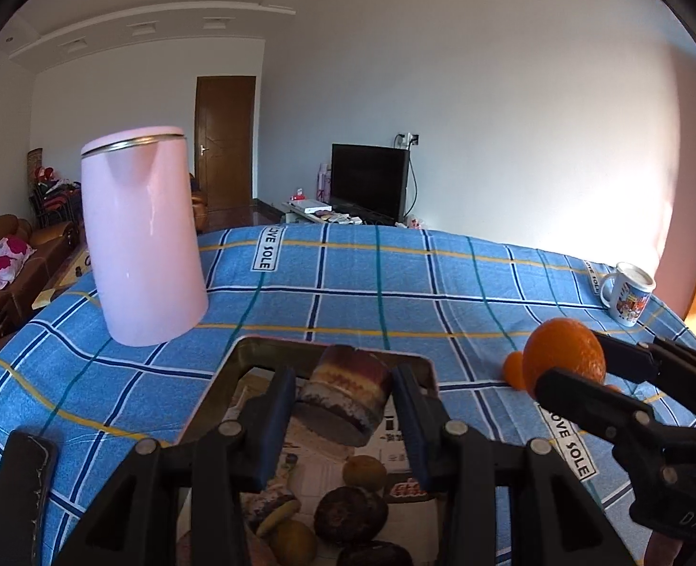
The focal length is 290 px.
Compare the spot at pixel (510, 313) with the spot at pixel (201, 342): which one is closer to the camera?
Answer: the spot at pixel (201, 342)
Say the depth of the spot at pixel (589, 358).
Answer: 3.4 inches
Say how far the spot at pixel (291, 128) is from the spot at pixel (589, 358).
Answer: 134.5 inches
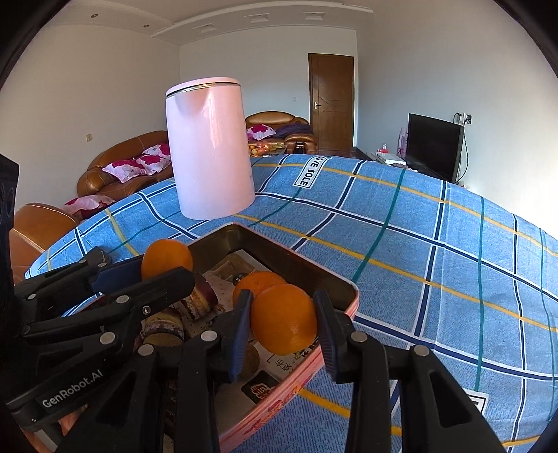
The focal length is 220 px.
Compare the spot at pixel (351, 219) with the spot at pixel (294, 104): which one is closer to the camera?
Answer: the spot at pixel (351, 219)
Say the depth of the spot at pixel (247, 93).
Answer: 132.3 inches
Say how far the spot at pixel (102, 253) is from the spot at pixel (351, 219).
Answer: 15.0 inches
